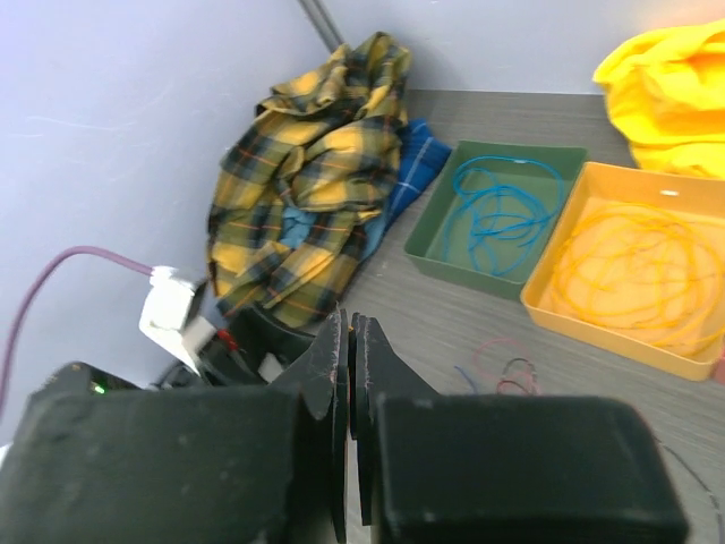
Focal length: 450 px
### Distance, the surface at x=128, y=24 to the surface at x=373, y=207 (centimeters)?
43.0 centimeters

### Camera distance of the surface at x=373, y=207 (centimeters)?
65.8 centimeters

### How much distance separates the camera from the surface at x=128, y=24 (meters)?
0.617 meters

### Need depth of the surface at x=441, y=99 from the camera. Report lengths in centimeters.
81.8 centimeters

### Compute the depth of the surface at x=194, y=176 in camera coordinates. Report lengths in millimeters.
751 millimeters

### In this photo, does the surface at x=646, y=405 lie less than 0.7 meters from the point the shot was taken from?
Yes

